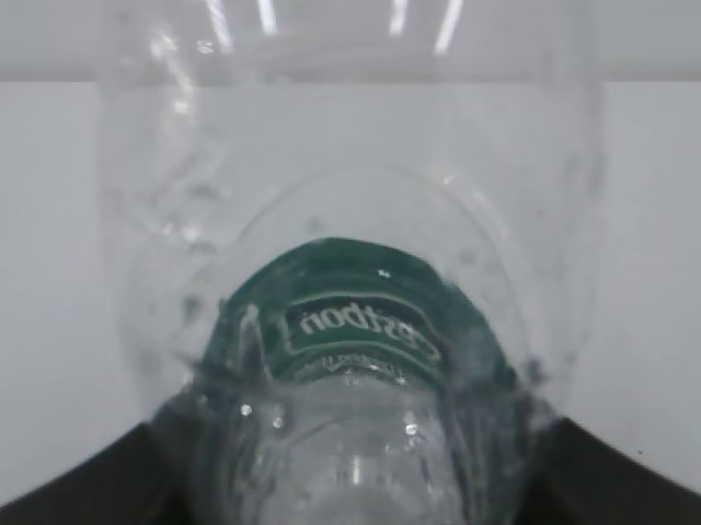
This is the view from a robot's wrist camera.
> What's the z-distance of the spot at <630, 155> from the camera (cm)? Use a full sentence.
In this image, the depth of the spot at <630, 155> is roughly 27.1 centimeters.
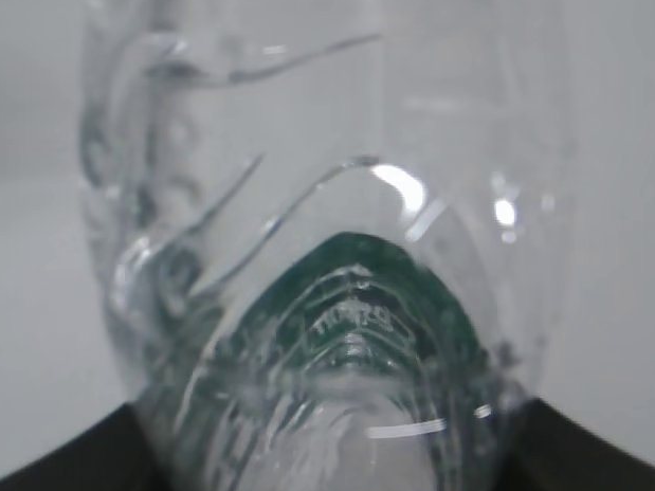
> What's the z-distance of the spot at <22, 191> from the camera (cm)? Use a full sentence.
In this image, the depth of the spot at <22, 191> is roughly 32.5 centimeters.
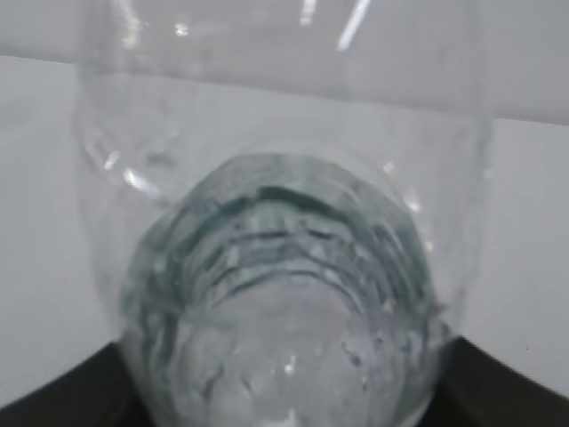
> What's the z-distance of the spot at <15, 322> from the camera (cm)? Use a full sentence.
In this image, the depth of the spot at <15, 322> is roughly 20.3 centimeters.
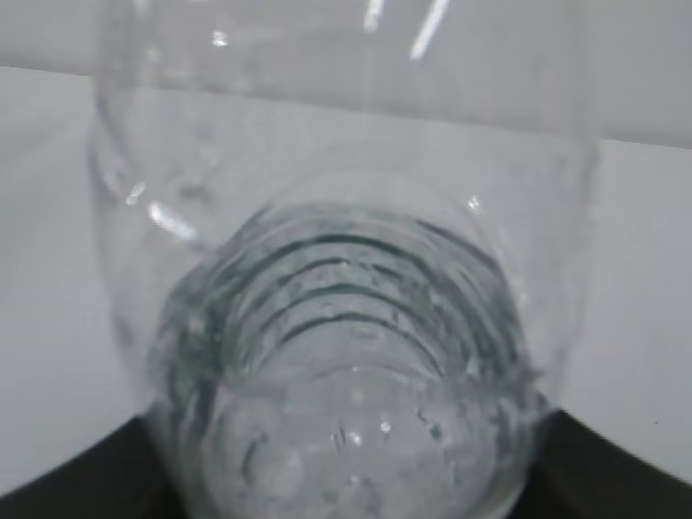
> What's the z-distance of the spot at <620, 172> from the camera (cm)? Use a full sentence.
In this image, the depth of the spot at <620, 172> is roughly 32.4 centimeters.
